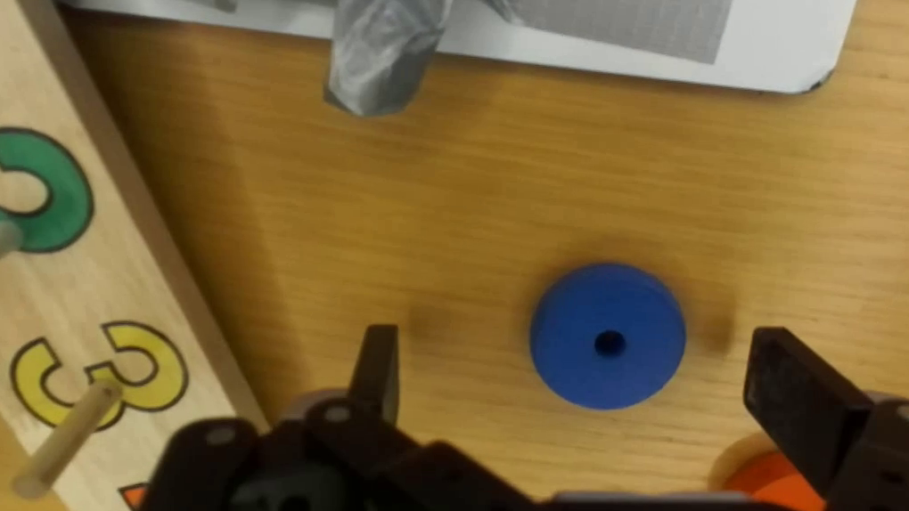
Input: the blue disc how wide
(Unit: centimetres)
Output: approx. 4 cm
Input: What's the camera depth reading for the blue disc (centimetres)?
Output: approx. 16 cm
